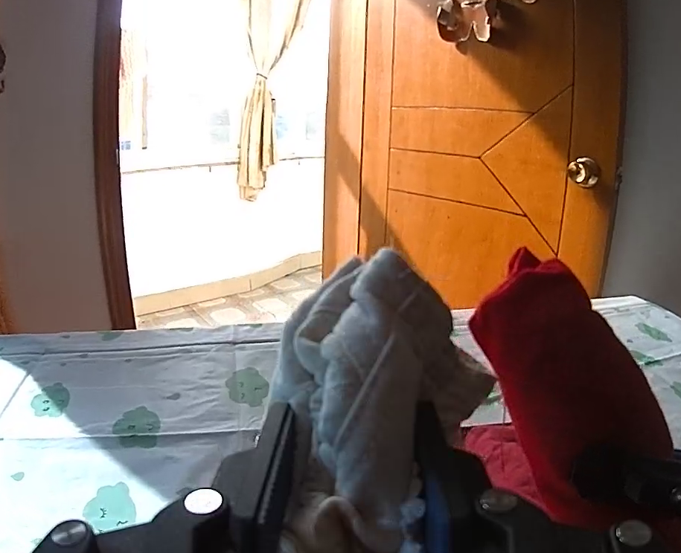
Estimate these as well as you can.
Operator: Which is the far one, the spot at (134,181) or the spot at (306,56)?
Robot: The spot at (306,56) is the more distant one.
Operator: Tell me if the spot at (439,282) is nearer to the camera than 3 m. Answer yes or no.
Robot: yes
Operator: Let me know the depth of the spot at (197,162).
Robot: Roughly 2.60 m.
